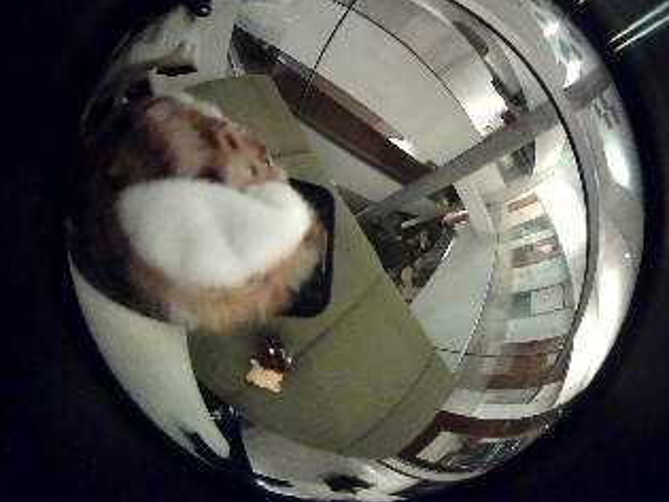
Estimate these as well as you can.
- Report the point-to-point distance between the surface at [323, 130] and the surface at [408, 266]. [feet]
- 20.2 ft.
- Estimate the camera's range to the surface at [323, 130]. [feet]
- 12.3 ft.
- Distance from camera: which is greater, the surface at [408, 266] or the surface at [468, 294]?
- The surface at [408, 266].
- Based on this photo, what's the distance between the surface at [468, 294] and the surface at [366, 277], in feet?
- 10.4 ft.
- What's the z-distance of the surface at [410, 215] from the camera, in feet?
- 22.6 ft.
- Measure how far the surface at [485, 158] and the surface at [487, 245] are from each other. [feet]
- 7.4 ft.
